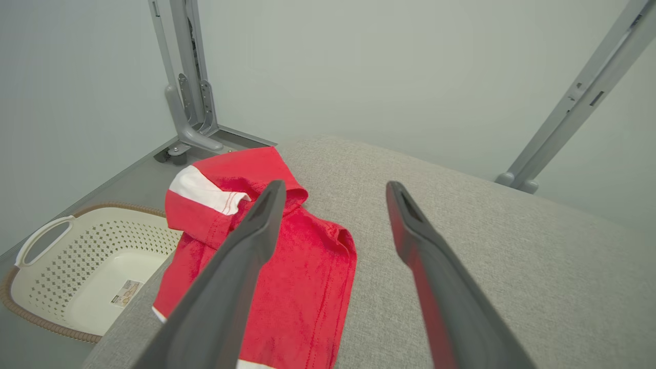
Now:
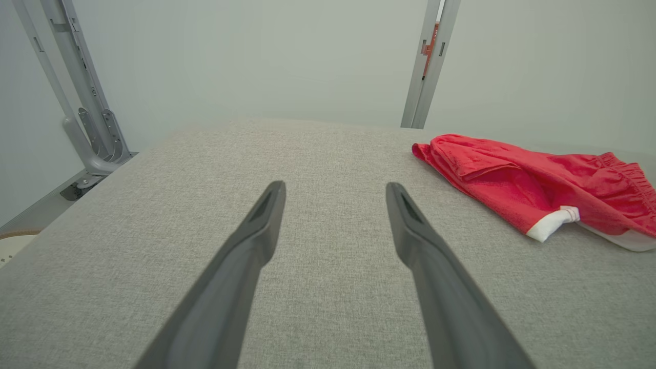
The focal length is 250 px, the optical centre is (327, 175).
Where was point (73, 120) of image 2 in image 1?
[174, 88]
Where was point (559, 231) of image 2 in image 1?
out of view
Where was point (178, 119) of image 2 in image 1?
[270, 106]
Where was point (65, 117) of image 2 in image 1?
[168, 85]
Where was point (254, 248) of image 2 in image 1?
on the gripper
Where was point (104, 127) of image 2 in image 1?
[199, 97]
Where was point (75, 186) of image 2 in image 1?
[166, 152]
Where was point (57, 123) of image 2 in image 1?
[160, 90]
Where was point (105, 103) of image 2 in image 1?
[205, 75]
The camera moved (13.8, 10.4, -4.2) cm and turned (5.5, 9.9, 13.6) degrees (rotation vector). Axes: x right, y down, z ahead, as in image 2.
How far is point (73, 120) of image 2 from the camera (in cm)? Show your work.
Match in image 1: (174, 88)
Lens distortion: too large to triangulate
Estimated depth ~ 74.7 cm
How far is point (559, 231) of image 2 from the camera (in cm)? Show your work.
Match in image 1: out of view, so can't triangulate
Estimated depth ~ 25.8 cm
